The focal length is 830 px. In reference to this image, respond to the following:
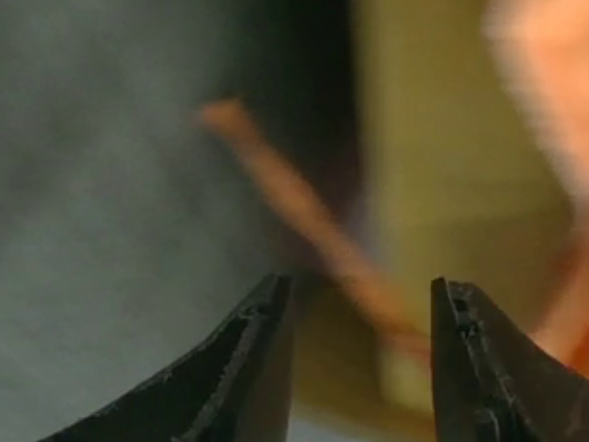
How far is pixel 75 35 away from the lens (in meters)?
0.161

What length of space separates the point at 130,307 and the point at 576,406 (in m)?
0.129

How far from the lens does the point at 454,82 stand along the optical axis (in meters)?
0.170

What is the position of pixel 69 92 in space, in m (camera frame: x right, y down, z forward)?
(-0.043, -0.025, 0.163)

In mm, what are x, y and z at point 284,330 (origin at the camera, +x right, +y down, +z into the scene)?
(-1, 19, 142)

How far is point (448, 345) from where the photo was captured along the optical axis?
0.125 metres

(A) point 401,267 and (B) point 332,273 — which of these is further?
(B) point 332,273

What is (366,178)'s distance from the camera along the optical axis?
0.297 metres

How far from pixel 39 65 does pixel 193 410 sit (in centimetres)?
8.8

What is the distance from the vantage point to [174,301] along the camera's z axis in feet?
0.692

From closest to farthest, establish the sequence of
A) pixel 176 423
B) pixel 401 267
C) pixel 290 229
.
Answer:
1. pixel 176 423
2. pixel 401 267
3. pixel 290 229

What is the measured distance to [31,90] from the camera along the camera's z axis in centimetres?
15.4

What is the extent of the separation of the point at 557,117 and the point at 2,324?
0.113 meters

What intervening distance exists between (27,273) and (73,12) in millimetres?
51

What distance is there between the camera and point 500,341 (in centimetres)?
10.9

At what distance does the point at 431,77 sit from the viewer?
0.171 meters

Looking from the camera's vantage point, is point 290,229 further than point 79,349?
Yes

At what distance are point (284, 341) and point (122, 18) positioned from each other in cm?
7.5

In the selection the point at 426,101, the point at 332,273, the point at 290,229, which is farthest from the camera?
the point at 332,273

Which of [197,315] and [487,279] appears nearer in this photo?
[487,279]

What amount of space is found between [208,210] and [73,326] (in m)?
0.049

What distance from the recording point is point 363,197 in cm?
29.8

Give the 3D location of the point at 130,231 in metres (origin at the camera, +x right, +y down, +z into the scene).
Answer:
(-0.036, 0.002, 0.189)
